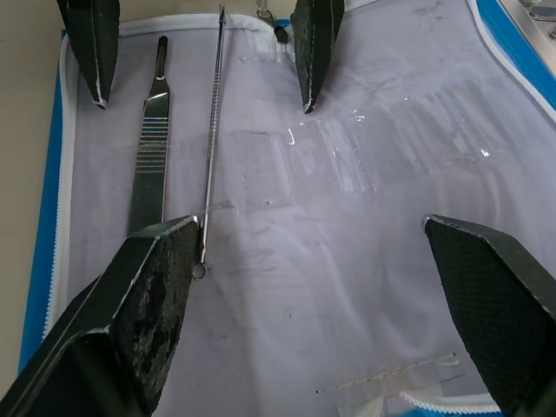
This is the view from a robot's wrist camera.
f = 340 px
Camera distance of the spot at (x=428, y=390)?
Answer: 91 mm
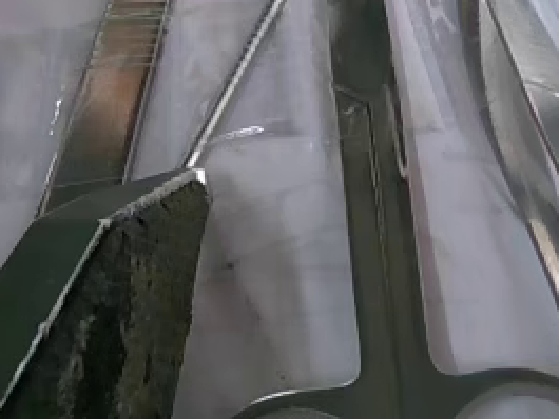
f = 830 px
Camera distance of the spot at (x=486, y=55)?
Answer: 109 mm
